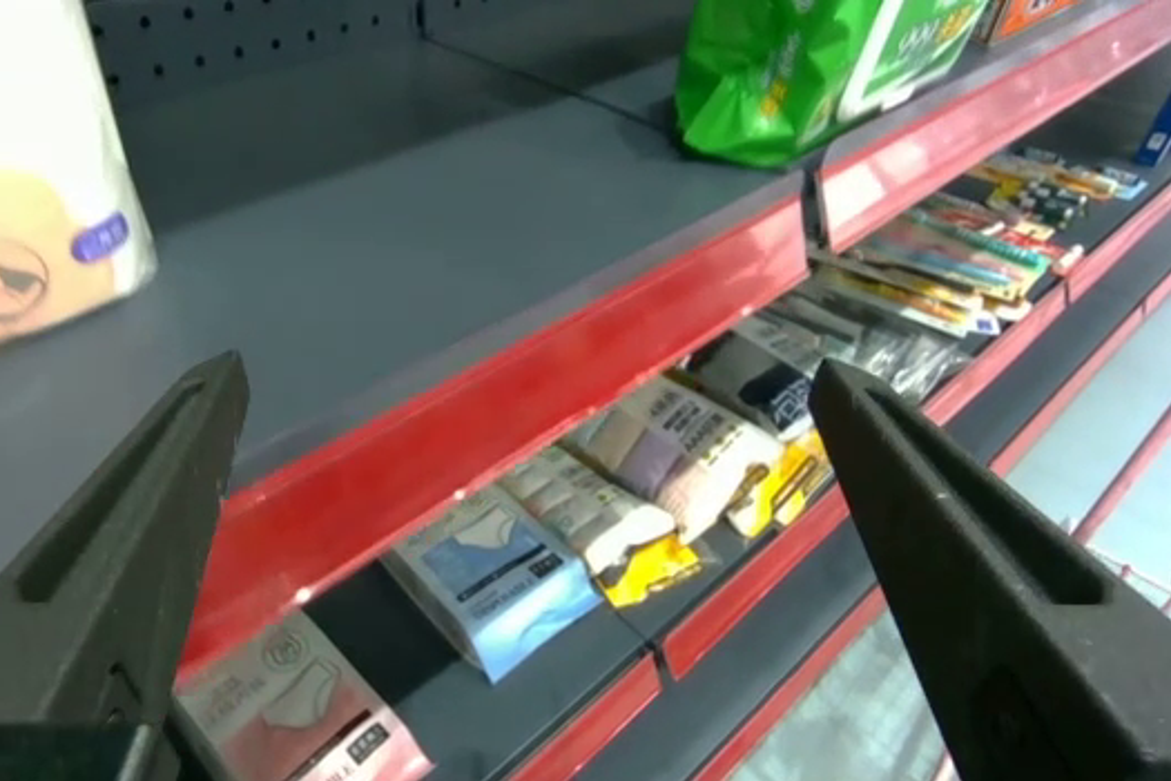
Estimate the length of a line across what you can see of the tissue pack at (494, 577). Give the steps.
Physical size ≈ 12.9 cm
Edges: (438, 625), (548, 531)
Size in pixels = √((548 - 438)² + (625 - 531)²) = 145 px
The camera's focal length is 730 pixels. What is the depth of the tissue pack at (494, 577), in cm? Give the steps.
Distance from the camera = focal length × physical size / size in pixels = 730 × 12.9 / 145 = 64.9 cm
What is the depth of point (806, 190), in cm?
33.8
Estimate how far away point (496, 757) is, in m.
0.562
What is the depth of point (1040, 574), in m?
0.084
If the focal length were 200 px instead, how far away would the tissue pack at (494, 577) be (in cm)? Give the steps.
Distance from the camera = focal length × physical size / size in pixels = 200 × 12.9 / 145 = 17.8 cm
